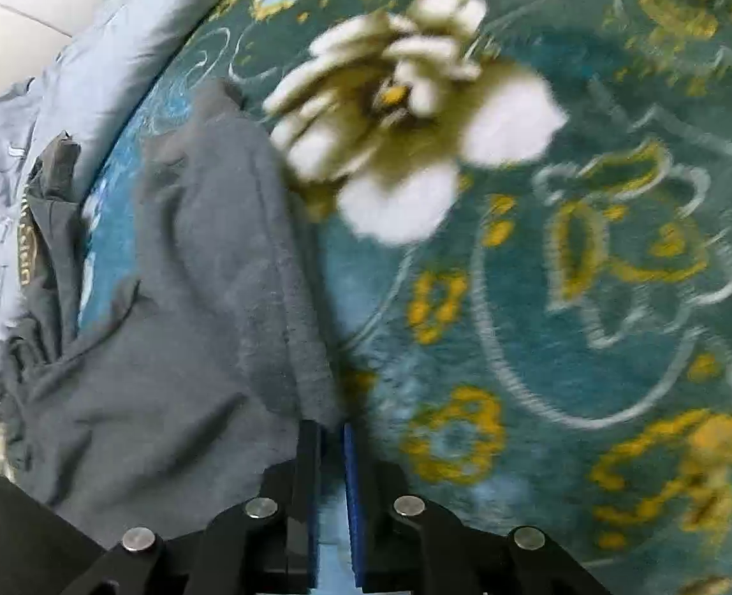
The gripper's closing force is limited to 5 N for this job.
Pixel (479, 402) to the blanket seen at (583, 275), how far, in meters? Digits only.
0.055
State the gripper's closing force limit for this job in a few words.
5 N
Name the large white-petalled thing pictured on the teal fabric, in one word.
Flower
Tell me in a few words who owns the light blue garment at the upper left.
Can't tell from the photo.
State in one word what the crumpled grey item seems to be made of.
Fabric
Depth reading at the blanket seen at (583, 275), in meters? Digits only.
0.115
